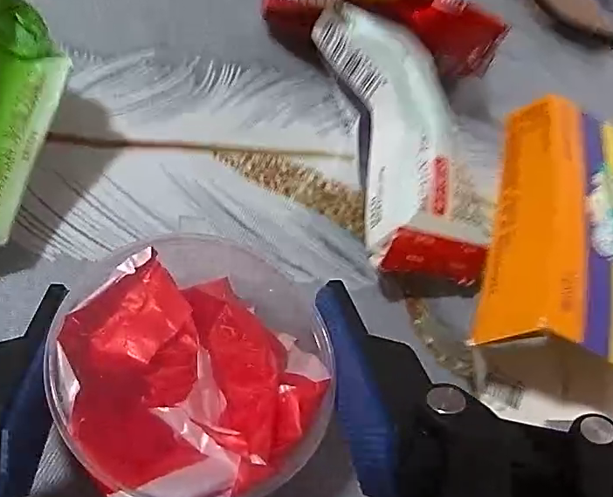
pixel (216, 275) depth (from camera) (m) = 0.112
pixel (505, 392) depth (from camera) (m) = 0.166
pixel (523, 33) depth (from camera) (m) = 0.329
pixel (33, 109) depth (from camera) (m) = 0.129
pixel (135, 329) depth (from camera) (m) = 0.097
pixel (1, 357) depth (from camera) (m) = 0.084
